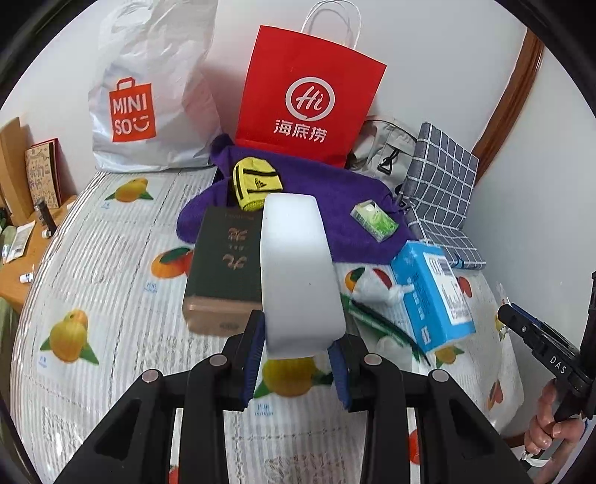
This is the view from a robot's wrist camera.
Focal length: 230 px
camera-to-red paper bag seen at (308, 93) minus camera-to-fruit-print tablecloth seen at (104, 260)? ~10.1 cm
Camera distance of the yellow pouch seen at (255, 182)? ~33.9 cm
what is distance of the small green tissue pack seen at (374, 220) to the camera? ~36.6 cm
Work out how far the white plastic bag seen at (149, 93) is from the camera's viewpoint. ~19.7 cm
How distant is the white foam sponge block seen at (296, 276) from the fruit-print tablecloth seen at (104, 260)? ~25.9 cm
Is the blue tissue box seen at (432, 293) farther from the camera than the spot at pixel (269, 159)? No
